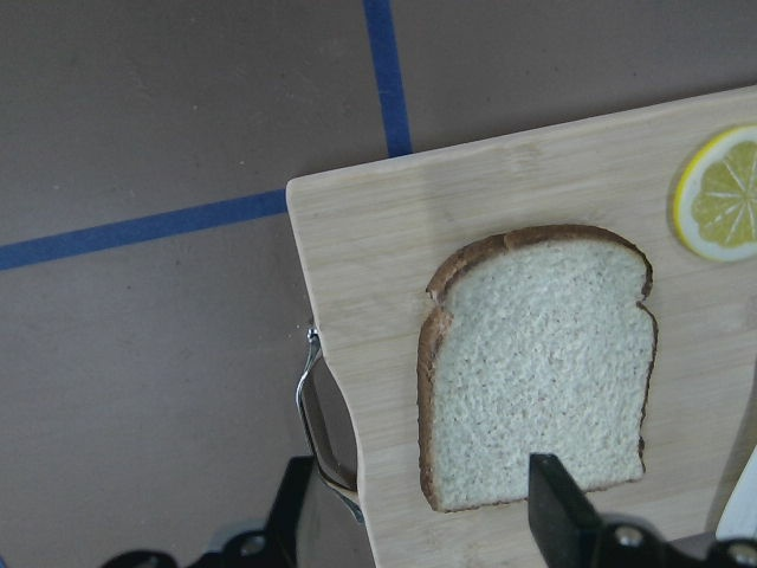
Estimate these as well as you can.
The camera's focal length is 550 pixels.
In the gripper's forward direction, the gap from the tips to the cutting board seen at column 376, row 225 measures 6.9cm.
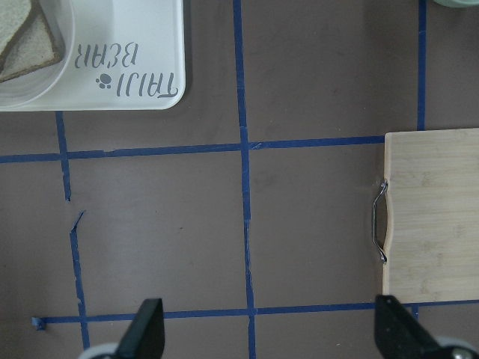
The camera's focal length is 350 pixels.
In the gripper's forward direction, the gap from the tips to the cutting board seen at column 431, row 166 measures 30.2cm.
